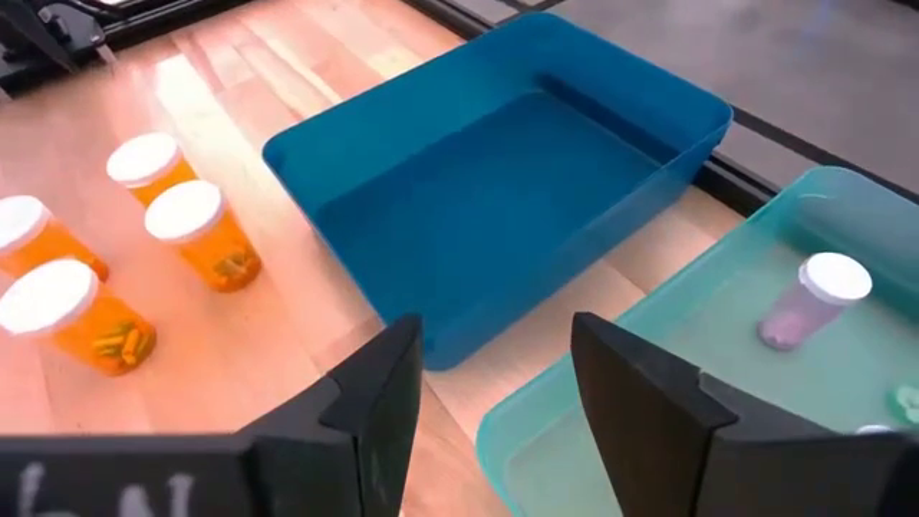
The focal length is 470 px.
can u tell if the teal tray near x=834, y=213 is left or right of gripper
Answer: Relative to the end effector, the teal tray near x=834, y=213 falls on the right.
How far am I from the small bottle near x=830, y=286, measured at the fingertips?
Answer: The separation between the fingertips and the small bottle near x=830, y=286 measures 20.0 centimetres.
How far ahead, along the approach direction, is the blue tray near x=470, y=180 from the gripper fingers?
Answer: The blue tray near x=470, y=180 lies ahead of the gripper tips, along the gripper axis, by 26.5 centimetres.
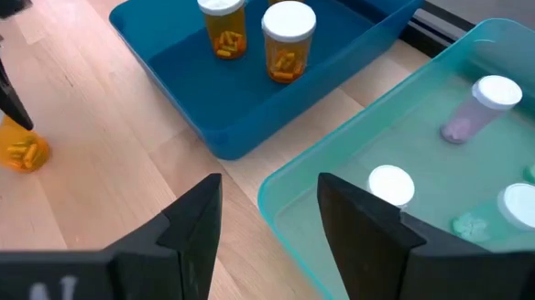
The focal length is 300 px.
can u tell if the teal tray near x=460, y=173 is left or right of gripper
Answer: Relative to the end effector, the teal tray near x=460, y=173 falls on the right.
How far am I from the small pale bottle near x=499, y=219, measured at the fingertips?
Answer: The separation between the fingertips and the small pale bottle near x=499, y=219 measures 17.0 centimetres.
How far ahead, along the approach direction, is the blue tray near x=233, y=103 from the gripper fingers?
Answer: The blue tray near x=233, y=103 lies ahead of the gripper tips, along the gripper axis, by 19.6 centimetres.
